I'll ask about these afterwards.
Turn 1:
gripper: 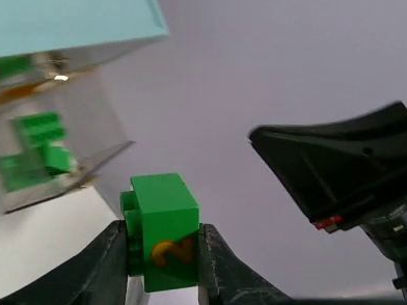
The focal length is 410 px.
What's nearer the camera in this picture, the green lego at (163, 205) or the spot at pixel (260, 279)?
spot at pixel (260, 279)
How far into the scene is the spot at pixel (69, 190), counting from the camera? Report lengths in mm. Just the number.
377
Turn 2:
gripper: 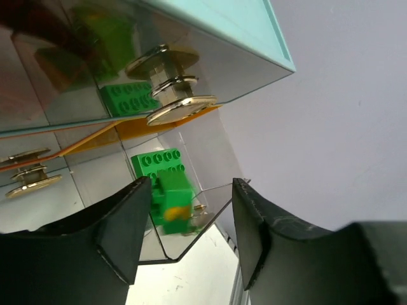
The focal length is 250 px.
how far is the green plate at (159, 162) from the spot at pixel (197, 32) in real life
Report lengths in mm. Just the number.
182
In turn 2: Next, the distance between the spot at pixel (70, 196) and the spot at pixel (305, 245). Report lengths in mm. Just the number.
268
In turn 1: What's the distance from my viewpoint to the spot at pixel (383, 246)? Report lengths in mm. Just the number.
346
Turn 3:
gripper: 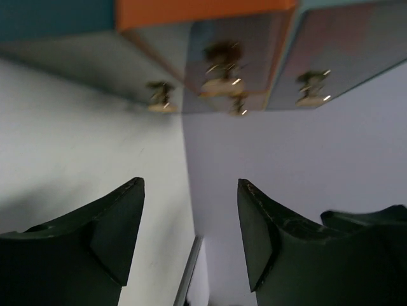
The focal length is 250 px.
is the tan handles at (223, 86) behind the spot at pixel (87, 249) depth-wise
yes
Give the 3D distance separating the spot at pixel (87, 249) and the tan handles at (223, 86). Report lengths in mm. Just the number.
135
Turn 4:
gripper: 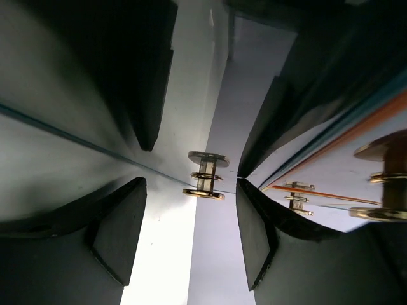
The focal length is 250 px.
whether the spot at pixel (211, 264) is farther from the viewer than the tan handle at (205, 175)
yes
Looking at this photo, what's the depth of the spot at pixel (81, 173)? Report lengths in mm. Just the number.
106
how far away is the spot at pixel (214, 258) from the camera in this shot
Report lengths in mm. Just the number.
449
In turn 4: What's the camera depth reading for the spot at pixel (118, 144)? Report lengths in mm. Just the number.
121
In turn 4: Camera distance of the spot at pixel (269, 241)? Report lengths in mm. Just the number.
73
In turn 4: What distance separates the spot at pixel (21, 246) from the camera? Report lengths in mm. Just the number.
47
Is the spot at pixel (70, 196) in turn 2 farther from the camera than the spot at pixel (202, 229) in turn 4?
no
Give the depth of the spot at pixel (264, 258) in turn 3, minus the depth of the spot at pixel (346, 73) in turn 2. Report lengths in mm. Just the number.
-253
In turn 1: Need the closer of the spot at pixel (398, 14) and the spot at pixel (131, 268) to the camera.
spot at pixel (131, 268)
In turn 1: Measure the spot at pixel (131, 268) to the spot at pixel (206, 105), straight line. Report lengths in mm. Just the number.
484
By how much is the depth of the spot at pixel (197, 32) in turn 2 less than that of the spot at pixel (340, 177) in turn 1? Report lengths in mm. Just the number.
228
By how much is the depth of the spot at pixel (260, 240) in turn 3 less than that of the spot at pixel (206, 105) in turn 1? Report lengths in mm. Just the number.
513
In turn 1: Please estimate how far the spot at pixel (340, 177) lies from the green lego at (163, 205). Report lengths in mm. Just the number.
201
